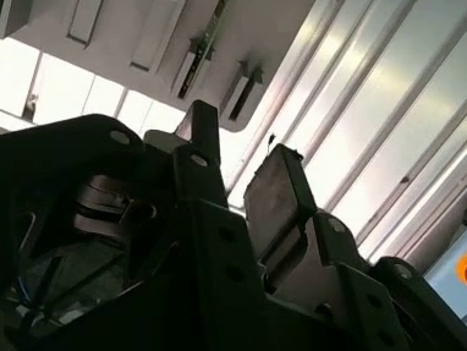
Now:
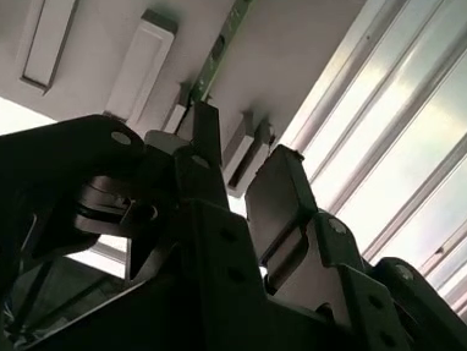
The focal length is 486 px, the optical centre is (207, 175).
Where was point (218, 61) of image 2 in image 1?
[219, 18]
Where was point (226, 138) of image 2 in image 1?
[227, 85]
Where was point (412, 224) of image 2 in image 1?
[381, 155]
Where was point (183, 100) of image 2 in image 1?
[193, 50]
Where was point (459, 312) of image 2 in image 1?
[425, 234]
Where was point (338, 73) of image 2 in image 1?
[315, 29]
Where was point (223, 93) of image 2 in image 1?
[223, 45]
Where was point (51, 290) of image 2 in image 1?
[66, 274]
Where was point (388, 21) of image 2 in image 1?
out of view
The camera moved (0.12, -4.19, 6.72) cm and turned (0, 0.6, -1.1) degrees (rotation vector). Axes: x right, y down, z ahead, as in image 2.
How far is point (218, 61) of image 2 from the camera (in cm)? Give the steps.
Same point in image 1: (219, 18)
Lens distortion: small
Without the rotation = (219, 18) rotated by (0, -0.6, 1.1) degrees = (217, 18)
Disparity in y = 18 - 61 = -43 px
Pixels from centre = 18 - 175 = -157 px
Depth = (focal length * move down - pixels from centre * move ahead) / disparity = (486 * (-4.19) - (-157) * 6.72) / (-43) = (-2036.34 - (-1055.04)) / (-43) = -981.3 / (-43) = 22.8 cm
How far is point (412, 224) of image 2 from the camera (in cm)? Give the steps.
Same point in image 1: (381, 155)
Lens distortion: small
Without the rotation = (381, 155) rotated by (0, -0.6, 1.1) degrees = (376, 158)
Disparity in y = 158 - 224 = -66 px
Pixels from centre = 158 - 175 = -17 px
Depth = (focal length * move down - pixels from centre * move ahead) / disparity = (486 * (-4.19) - (-17) * 6.72) / (-66) = (-2036.34 - (-114.24)) / (-66) = -1922.1 / (-66) = 29.1 cm
